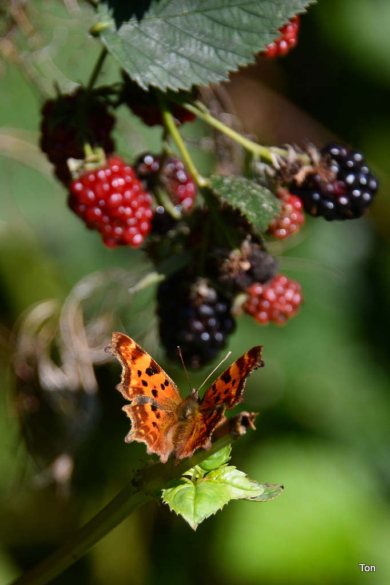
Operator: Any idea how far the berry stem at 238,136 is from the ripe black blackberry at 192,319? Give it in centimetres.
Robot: 5.3
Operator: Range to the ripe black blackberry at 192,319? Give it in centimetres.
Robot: 22.8
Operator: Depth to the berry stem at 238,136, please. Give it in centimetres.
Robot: 21.4
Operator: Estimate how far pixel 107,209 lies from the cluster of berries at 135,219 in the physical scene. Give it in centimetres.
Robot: 0.8
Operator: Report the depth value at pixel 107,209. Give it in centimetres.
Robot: 21.8
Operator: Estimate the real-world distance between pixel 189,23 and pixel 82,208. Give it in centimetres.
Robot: 5.7
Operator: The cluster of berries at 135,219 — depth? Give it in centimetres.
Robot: 22.2
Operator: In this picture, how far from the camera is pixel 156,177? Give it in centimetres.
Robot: 23.3
